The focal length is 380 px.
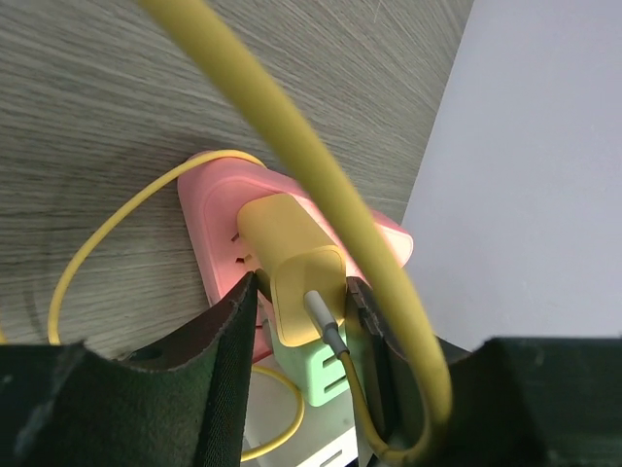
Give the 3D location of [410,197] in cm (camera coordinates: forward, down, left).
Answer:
(40.7, -4.0, -10.5)

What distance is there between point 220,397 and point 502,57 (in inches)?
18.14

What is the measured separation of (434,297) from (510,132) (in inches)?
7.88

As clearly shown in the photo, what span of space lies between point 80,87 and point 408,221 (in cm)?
35.5

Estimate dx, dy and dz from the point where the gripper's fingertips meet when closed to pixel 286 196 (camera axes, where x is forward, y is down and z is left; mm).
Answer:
(8, -34, 7)

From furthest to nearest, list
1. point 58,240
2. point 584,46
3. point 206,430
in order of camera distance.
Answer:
1. point 584,46
2. point 58,240
3. point 206,430

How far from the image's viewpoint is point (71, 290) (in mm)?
140

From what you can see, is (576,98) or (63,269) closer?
(63,269)

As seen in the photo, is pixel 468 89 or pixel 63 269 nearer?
pixel 63 269

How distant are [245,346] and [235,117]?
109 millimetres

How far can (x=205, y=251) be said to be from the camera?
0.513 ft

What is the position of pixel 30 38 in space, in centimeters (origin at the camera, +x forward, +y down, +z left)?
(10.6, -5.5, 7.9)

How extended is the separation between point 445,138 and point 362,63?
0.217 meters

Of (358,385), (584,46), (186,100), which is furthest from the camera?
(584,46)

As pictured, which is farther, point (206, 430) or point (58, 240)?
point (58, 240)

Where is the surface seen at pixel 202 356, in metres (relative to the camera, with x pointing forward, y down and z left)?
(0.073, 0.023, 0.021)

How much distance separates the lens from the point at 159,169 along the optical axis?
153 millimetres

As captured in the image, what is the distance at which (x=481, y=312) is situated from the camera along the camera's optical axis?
42.4 cm

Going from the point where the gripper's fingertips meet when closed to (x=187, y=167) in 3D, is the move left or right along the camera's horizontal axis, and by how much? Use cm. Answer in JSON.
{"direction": "left", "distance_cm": 4.8}

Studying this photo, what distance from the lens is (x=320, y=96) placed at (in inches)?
8.74

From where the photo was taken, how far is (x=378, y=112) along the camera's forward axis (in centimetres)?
28.6

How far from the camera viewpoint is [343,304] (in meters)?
0.134

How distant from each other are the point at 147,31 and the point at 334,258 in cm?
10.2

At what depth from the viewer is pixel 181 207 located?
0.168 metres

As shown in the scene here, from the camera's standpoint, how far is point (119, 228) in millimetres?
147

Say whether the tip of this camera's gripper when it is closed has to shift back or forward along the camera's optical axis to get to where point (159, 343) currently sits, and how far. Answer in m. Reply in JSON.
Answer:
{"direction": "back", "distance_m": 0.066}

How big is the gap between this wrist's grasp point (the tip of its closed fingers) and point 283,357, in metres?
0.047
